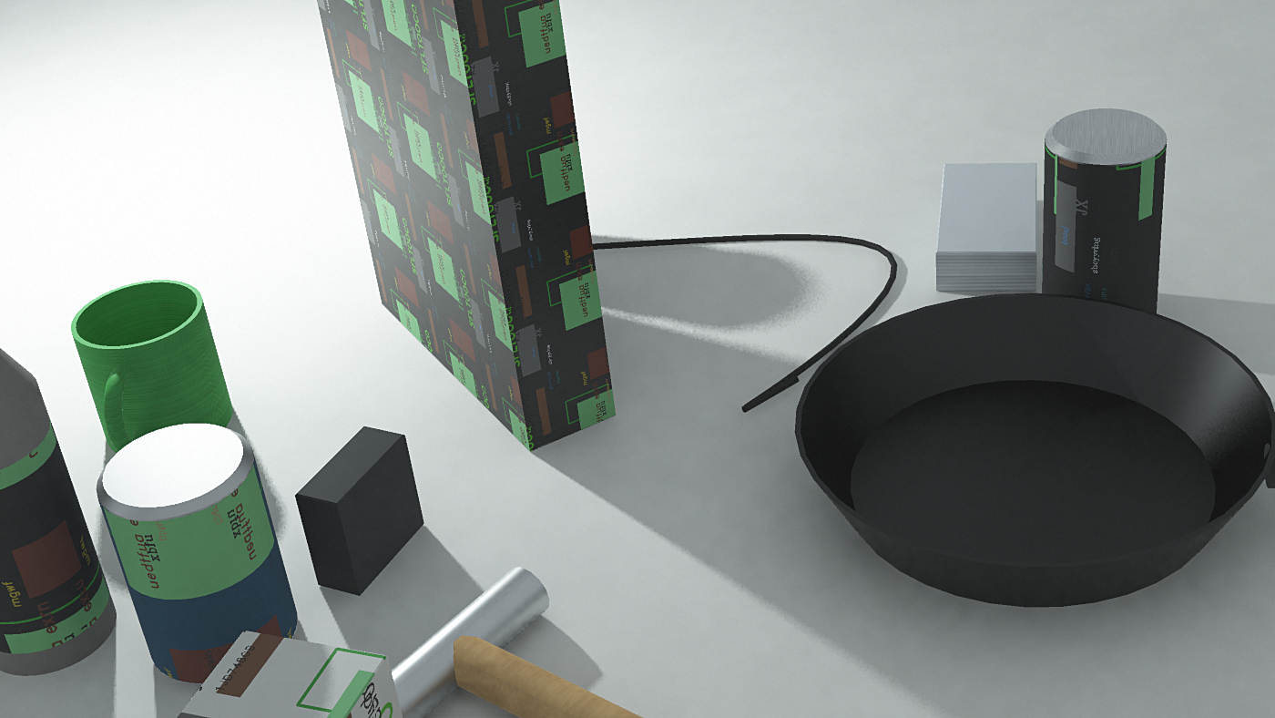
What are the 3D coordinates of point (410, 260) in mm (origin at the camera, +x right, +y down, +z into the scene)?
(-137, -59, 1084)

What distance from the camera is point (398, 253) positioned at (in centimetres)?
110.0

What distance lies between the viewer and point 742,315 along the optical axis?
3.660 ft

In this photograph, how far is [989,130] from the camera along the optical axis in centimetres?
129.0

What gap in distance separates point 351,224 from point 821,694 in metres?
0.583

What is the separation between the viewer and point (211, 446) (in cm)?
85.8

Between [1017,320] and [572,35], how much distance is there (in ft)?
2.041

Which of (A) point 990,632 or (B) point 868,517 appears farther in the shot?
(B) point 868,517

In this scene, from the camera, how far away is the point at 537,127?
0.927 metres

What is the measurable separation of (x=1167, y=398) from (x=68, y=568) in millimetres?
578

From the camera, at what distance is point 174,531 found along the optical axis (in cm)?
82.5

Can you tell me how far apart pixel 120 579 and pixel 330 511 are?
0.142 metres

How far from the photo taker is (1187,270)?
110.5 centimetres

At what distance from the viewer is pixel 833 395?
3.202 ft

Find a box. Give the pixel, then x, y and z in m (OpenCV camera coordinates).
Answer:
(360, 510), at (-0.140, 0.077, 0.913)

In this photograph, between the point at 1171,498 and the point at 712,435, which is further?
the point at 712,435

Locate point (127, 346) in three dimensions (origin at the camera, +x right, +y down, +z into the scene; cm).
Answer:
(-28.5, -0.7, 101.0)

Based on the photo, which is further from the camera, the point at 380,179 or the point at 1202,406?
the point at 380,179
